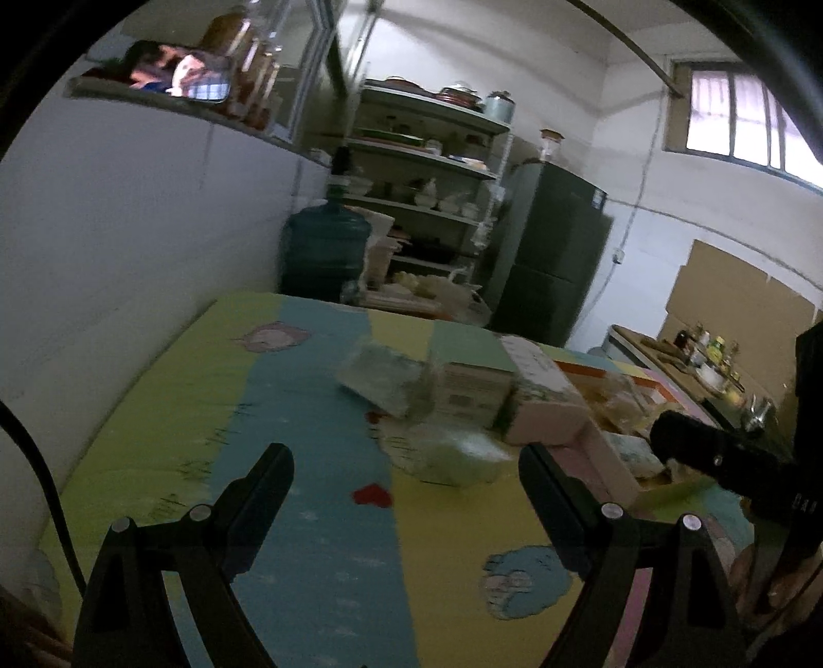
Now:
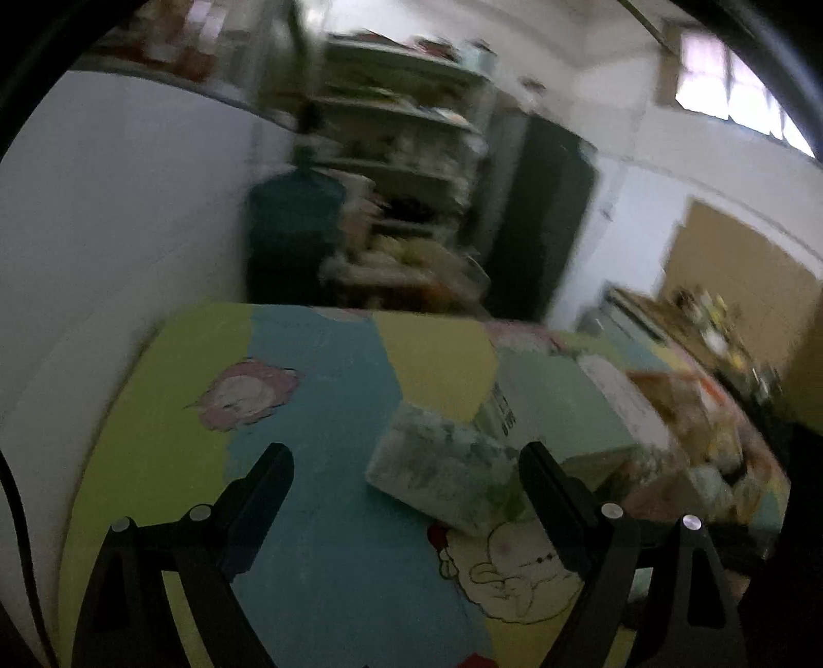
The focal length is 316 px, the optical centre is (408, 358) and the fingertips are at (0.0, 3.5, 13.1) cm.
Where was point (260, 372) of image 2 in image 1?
[284, 329]
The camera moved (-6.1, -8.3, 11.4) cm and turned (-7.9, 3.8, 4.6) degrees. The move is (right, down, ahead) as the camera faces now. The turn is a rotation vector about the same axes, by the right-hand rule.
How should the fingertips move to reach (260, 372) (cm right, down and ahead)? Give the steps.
Same point in image 1: (284, 329)
Lens distortion: small
With the camera's turn undone = (284, 329) rotated by (7.9, -3.8, -4.6) degrees = (252, 294)
Parallax in y = 294 − 372 = -78 px
Pixels from centre = 294 − 358 = -64 px
Depth = (focal length × move down − pixels from centre × move ahead) / parallax = (316 × (-8.3) − (-64) × 11.4) / (-78) = (-2622.8 − (-729.6)) / (-78) = -1893.2 / (-78) = 24.3 cm
Right of the camera ≈ -12.4 cm
Down from the camera ≈ 1.2 cm
Offset = (right, down, depth) − fingertips = (-12.4, 1.2, 24.3) − (0.0, 3.5, 13.1) = (-12.4, -2.3, 11.2) cm
Between the fingers? no
